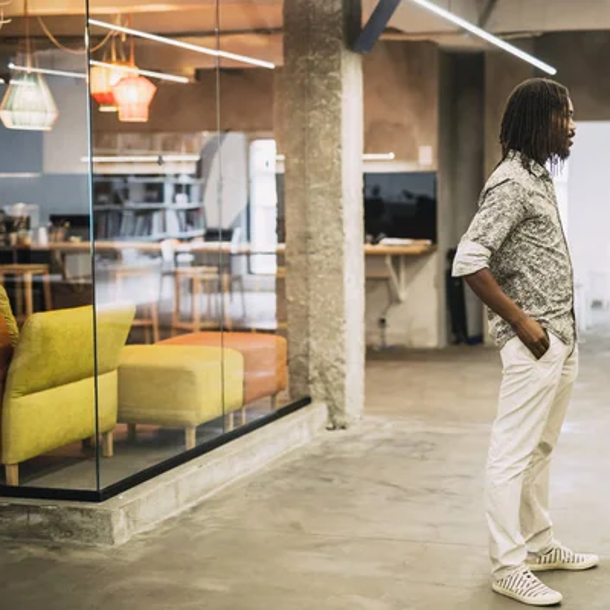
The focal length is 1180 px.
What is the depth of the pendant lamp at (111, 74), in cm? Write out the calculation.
Opposite edges: (124, 48), (99, 110)
Physical size: about 28.8 cm
Apparent size = sqrt((124 - 99)^2 + (110 - 48)^2) = 67 px
Distance from the camera = focal length * physical size / apparent size = 1180 * 28.8 / 67 = 507.2 cm
